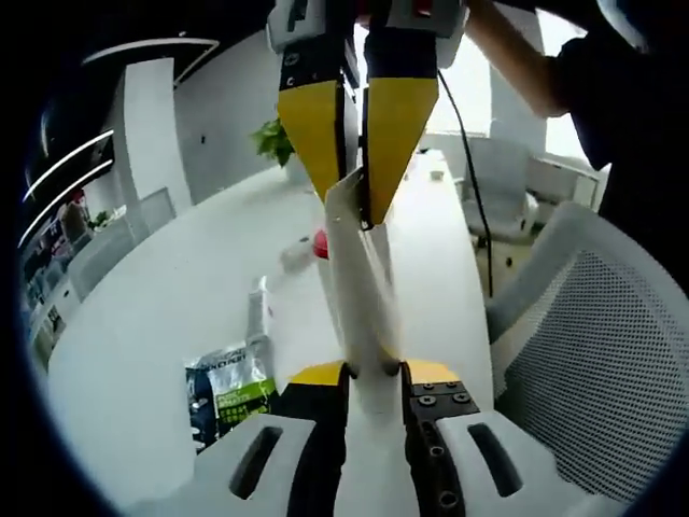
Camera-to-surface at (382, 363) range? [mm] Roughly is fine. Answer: 103 millimeters
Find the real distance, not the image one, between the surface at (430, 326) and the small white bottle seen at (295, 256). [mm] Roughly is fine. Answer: 227 millimeters
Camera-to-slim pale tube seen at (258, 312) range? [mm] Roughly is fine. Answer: 233 millimeters
